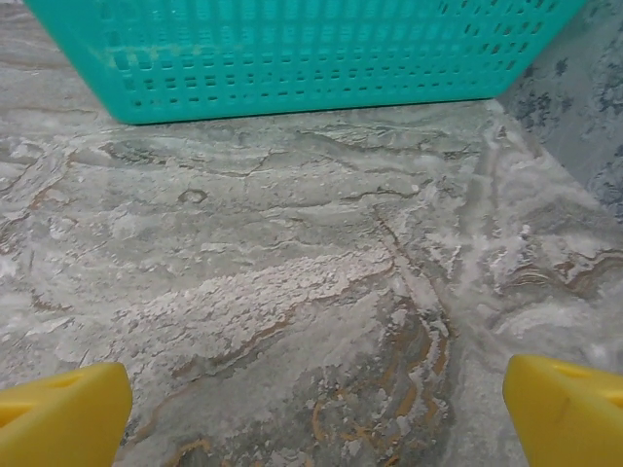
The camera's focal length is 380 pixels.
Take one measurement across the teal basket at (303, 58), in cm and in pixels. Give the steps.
Real size ≈ 28.1 cm
Opposite edges: (71, 62), (531, 62)
Size in pixels = 531 − 71 = 460 px
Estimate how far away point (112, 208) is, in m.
0.189
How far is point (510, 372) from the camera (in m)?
0.092
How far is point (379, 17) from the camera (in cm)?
19.1
